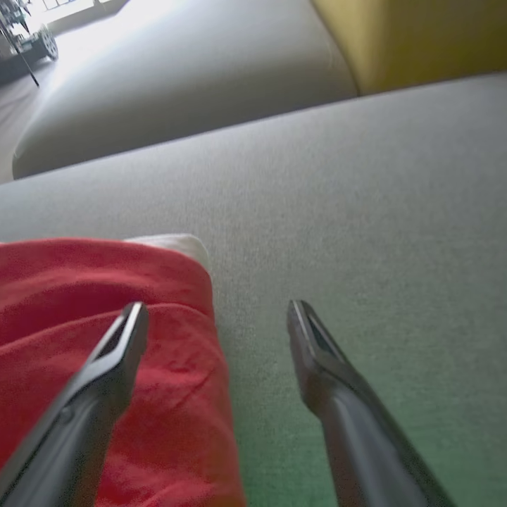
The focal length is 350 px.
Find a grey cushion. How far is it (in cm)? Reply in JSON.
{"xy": [218, 64], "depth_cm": 50.2}
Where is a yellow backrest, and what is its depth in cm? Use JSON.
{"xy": [412, 43], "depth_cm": 38.6}
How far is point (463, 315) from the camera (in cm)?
14.9
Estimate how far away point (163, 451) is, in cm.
10.2
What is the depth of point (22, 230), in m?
0.295
